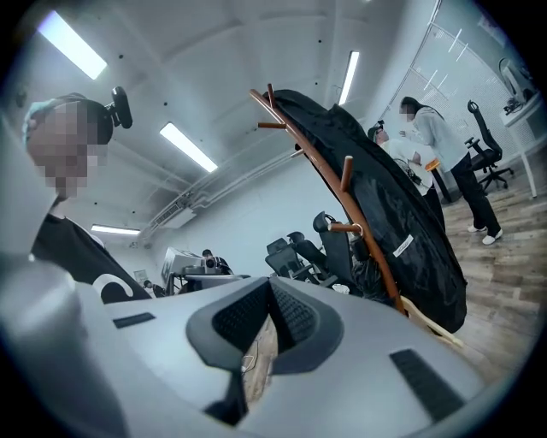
Input: camera to the spot at pixel <244, 221> distance pls
Report lengths in meters. Reply in plain English.
Output: Approximately 3.43 metres.
Input: Depth reading at the rack at <343, 192>? Report lengths in meters. Reply in plain English.
Output: Depth: 0.32 metres.
Input: The spot at pixel <349, 201> or the spot at pixel <288, 206>: which one is nearer the camera? Reply in plain English.
Output: The spot at pixel <349, 201>, by the look of it.
Input: I want to know how far the spot at pixel <226, 191> is from the camera. Report lengths in meters. Reply in plain English.
Output: Its depth is about 3.20 metres.
Input: the spot at pixel <207, 233> further than 9 metres from cam
Answer yes or no.
Output: No
Input: Guess how far the spot at pixel <177, 200> is from the lens. Report lengths in meters. Reply in plain English.
Output: 2.83 metres, roughly.
Input: Along the viewing direction, how far away is the spot at pixel <230, 143>? Report lengths in meters. Reply in plain English.
Output: Depth: 2.98 metres.
